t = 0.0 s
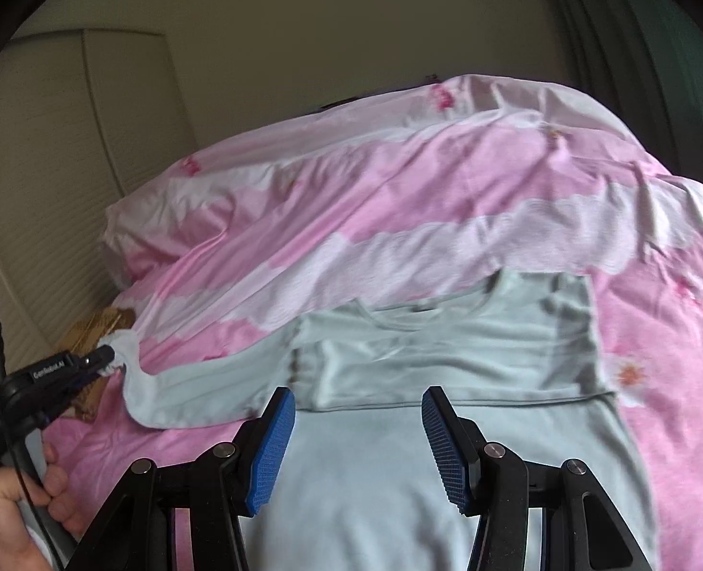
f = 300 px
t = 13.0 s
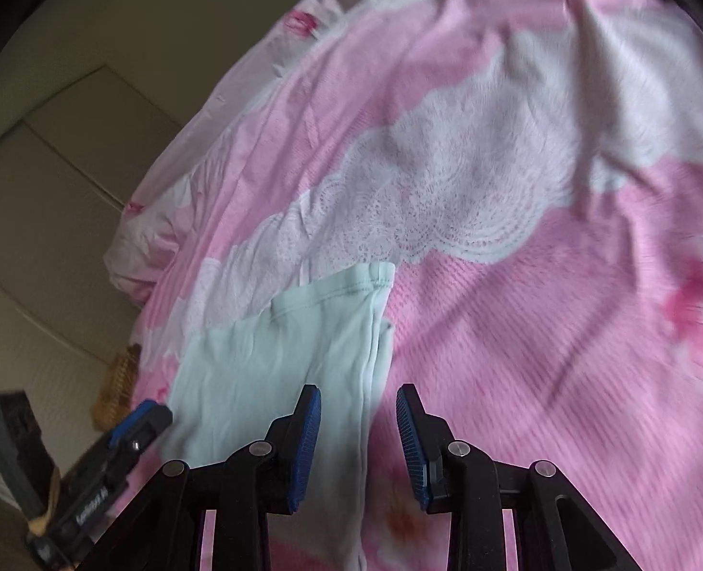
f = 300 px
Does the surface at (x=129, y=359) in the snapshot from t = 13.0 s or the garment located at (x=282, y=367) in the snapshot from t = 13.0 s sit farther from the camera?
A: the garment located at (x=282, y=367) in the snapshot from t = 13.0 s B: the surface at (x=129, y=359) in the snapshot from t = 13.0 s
B: the surface at (x=129, y=359) in the snapshot from t = 13.0 s
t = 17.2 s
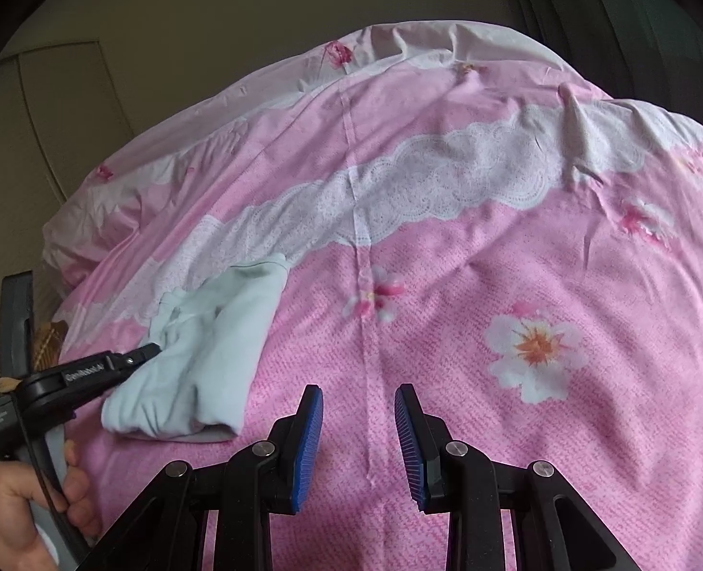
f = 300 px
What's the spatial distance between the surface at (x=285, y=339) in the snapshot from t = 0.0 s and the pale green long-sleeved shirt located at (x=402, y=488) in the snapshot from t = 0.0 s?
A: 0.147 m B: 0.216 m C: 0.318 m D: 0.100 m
B: 0.216 m
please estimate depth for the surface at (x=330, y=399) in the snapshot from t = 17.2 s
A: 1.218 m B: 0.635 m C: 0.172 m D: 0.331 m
C: 0.172 m
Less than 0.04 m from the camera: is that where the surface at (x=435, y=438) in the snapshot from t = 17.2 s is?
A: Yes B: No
B: No
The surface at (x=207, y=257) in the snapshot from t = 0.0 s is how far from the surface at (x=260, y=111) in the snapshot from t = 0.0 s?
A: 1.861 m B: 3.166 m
A: 1.861 m
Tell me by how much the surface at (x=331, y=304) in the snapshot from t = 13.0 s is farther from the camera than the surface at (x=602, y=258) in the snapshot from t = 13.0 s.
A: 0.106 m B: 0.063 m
A: 0.106 m
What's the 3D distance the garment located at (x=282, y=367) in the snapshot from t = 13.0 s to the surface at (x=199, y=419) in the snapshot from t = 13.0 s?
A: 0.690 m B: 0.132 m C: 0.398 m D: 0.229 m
B: 0.132 m
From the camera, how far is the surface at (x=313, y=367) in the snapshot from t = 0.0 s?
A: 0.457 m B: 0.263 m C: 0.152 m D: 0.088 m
B: 0.263 m
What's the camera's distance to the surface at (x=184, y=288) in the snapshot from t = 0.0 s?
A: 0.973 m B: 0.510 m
B: 0.510 m
